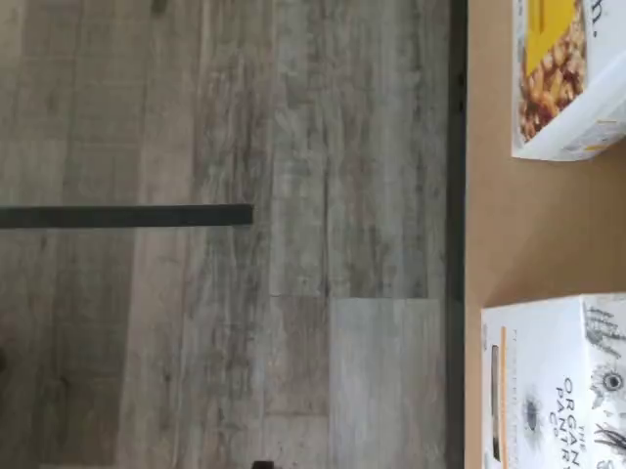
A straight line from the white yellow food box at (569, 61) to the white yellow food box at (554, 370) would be 172 mm long.
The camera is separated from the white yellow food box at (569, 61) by 329 mm.
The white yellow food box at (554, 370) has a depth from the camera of 273 mm.
